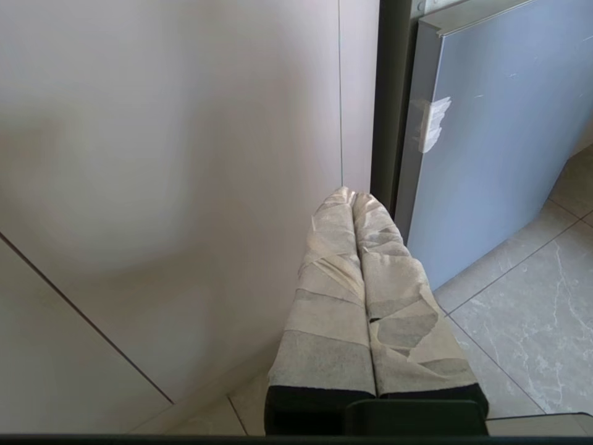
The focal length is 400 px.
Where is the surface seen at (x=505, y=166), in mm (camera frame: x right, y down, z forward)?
(453, -122, 868)

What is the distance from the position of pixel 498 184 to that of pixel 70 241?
84.0 cm

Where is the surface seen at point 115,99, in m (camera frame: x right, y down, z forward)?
(-0.185, -0.126, 0.426)

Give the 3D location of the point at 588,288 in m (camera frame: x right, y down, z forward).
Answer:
(0.822, 0.185, 1.108)

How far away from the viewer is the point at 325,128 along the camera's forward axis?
62.1 cm

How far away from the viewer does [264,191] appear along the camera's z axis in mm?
632

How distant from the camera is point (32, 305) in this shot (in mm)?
529

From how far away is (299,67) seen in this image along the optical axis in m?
0.53

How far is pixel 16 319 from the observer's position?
20.87 inches

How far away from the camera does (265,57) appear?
490 mm

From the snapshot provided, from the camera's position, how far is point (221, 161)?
21.69 inches

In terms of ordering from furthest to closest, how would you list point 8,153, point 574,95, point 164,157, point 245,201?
point 574,95 → point 245,201 → point 164,157 → point 8,153

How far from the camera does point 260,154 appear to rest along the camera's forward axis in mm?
583

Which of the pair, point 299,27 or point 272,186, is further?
point 272,186

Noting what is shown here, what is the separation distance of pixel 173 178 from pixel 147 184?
0.104ft

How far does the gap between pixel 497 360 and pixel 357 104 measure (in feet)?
2.54

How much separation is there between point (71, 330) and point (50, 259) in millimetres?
145

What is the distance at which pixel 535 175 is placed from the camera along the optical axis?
1.00 metres

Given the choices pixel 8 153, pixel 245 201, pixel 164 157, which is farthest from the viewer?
pixel 245 201

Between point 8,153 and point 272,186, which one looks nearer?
point 8,153

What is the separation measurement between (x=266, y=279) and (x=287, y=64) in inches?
16.06

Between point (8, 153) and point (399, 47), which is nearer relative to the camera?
point (8, 153)

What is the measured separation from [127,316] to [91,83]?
14.49 inches
